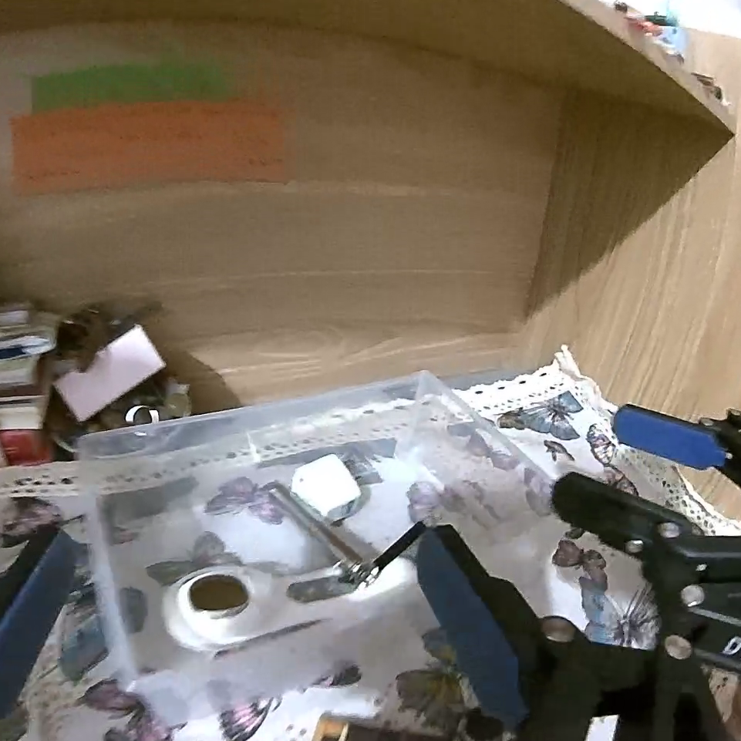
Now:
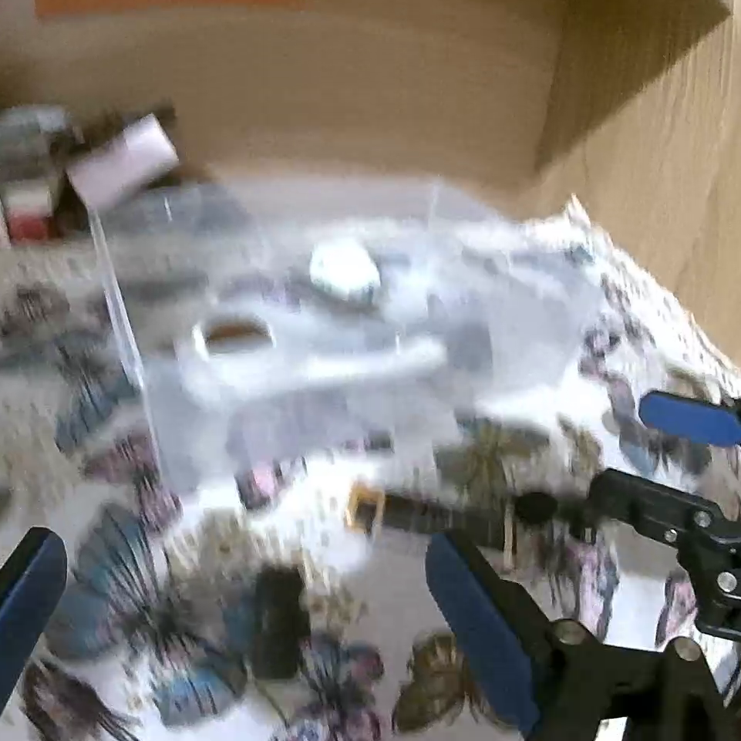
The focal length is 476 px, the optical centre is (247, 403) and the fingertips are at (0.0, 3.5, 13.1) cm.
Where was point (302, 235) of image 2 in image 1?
[289, 431]
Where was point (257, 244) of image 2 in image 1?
[244, 446]
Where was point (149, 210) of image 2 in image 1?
[137, 430]
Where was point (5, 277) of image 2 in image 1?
[2, 489]
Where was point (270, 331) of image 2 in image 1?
[248, 584]
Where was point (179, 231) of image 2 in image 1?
[167, 446]
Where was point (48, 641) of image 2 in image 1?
out of view
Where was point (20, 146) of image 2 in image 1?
[5, 373]
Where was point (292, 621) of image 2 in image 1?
out of view
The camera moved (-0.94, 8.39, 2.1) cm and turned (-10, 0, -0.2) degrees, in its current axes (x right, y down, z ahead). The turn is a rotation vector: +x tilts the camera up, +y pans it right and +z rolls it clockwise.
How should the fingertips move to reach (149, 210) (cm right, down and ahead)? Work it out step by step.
Match in image 1: (137, 430)
Lens distortion: too large to triangulate
Estimated depth ~ 25.7 cm
Right of the camera ~ -5.7 cm
Down from the camera ~ -11.2 cm
Offset = (right, down, depth) - fingertips = (-5.7, -11.2, 25.7) - (0.0, 3.5, 13.1) = (-5.7, -14.7, 12.6) cm
If I closed now, would that point be between the fingertips? no
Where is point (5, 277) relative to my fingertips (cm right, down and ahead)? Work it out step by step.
Match in image 1: (2, 489)
Lens distortion: too large to triangulate
Estimated depth ~ 26.2 cm
Right of the camera ~ -15.0 cm
Down from the camera ~ -7.8 cm
Offset = (right, down, depth) - fingertips = (-15.0, -7.8, 26.2) - (0.0, 3.5, 13.1) = (-15.0, -11.3, 13.1) cm
If I closed now, would that point be between the fingertips? no
